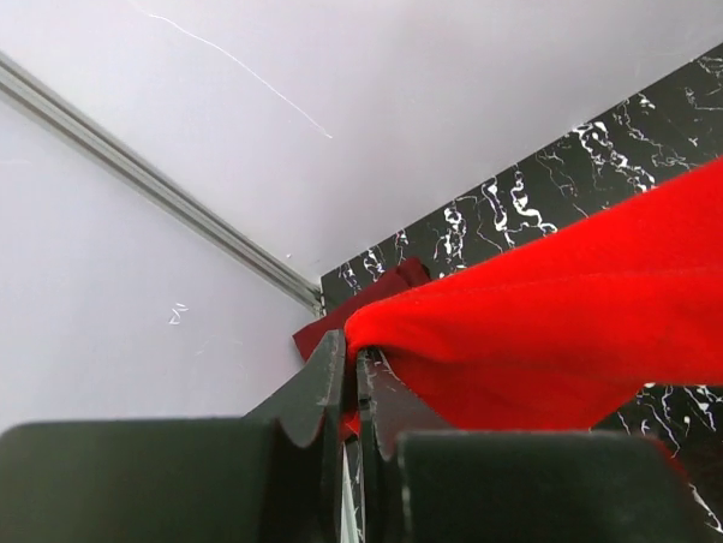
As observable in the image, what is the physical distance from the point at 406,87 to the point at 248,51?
20.7 centimetres

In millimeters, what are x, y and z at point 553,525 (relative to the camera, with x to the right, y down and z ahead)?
(12, 16, 30)

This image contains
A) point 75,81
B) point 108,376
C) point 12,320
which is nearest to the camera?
point 12,320

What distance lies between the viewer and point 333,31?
0.555 meters

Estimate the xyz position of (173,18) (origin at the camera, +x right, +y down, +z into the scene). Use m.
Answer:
(-0.206, -0.277, 0.514)

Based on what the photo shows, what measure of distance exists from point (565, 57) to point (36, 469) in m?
0.735

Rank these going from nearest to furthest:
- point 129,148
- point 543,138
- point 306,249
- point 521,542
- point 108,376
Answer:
point 521,542
point 108,376
point 129,148
point 543,138
point 306,249

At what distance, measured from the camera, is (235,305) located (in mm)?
701

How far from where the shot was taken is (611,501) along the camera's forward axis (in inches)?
1.20

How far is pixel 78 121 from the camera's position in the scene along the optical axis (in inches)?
22.57

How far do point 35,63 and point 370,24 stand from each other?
1.258 ft

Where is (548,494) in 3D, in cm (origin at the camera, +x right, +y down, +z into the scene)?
(1.3, 1.5, 3.1)

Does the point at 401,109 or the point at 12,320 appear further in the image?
the point at 401,109

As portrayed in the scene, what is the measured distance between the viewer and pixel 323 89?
0.607 meters

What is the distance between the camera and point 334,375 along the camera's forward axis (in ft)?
0.339

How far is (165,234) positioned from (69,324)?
0.211 meters

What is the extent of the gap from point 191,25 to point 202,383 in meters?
0.414

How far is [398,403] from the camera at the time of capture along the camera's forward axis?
89mm

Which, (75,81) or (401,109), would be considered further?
(401,109)

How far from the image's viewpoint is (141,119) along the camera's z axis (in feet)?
1.948

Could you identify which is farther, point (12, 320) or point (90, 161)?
point (90, 161)

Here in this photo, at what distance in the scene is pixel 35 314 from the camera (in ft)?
1.423

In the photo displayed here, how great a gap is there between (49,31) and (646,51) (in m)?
0.745
